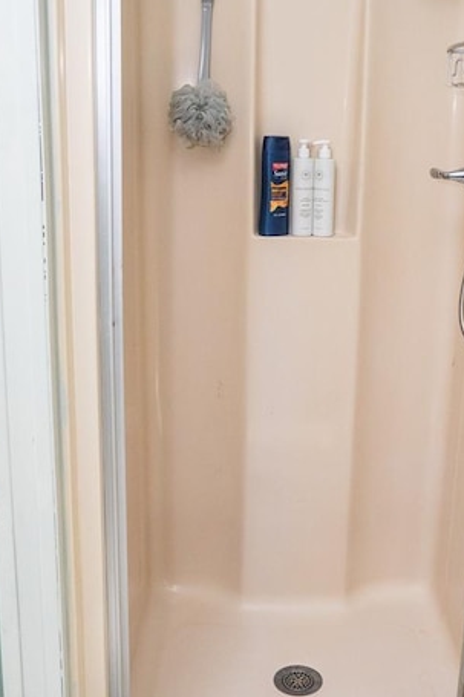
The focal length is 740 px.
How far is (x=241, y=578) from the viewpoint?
204 cm

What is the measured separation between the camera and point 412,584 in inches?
81.2

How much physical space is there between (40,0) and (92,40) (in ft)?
0.33

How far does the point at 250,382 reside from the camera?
6.29 feet

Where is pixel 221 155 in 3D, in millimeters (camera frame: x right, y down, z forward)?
(-24, -469, 1785)

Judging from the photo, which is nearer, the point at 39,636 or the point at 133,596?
the point at 39,636

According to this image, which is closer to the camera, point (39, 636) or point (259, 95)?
point (39, 636)

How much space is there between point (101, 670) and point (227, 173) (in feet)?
3.61

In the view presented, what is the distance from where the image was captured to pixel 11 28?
102cm

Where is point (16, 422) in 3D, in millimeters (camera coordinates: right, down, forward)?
(-323, 109, 1168)

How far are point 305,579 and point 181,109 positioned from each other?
1258 millimetres

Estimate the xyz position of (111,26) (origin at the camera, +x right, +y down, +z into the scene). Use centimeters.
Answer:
(-19, -50, 114)

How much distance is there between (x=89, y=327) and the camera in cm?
121

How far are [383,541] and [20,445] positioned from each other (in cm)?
120

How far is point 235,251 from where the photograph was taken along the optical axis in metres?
1.84

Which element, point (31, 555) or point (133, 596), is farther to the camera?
point (133, 596)

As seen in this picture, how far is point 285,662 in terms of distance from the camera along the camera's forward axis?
6.08ft

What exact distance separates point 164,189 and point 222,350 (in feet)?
1.40

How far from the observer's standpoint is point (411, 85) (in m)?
1.74

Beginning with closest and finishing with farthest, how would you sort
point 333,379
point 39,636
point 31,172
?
point 31,172 < point 39,636 < point 333,379

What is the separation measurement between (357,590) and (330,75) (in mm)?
1358

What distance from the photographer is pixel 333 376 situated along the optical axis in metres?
1.90

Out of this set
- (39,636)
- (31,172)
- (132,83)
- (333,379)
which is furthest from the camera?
(333,379)
